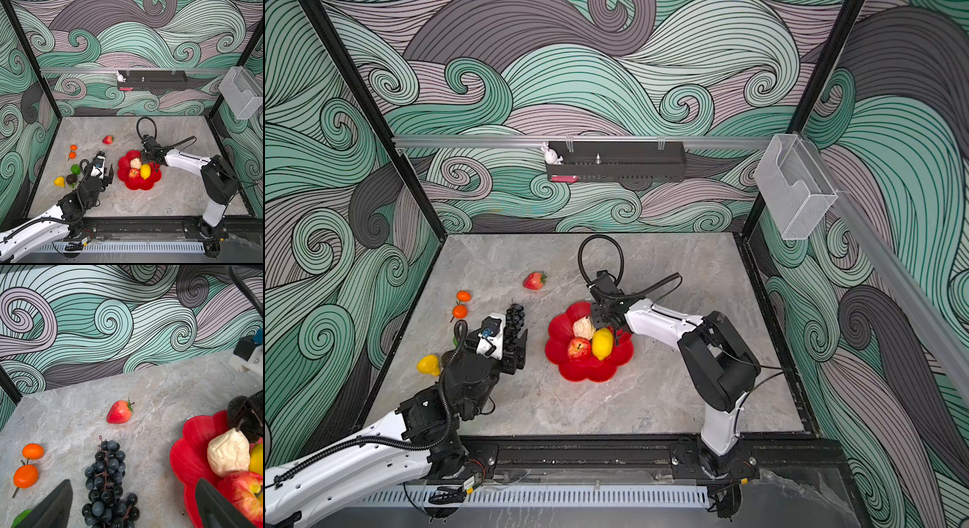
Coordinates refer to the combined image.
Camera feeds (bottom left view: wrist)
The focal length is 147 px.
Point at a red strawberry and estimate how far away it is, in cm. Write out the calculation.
Pixel: (119, 413)
Opposite edges: (109, 411), (132, 411)
Apparent span = 132 - 109 = 23 px
True span: about 6.5 cm
Depth = focal length * true span / apparent span = 147 * 6.5 / 23 = 41.5 cm
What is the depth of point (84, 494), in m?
0.287
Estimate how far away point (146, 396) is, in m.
0.482
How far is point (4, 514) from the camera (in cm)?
28.2
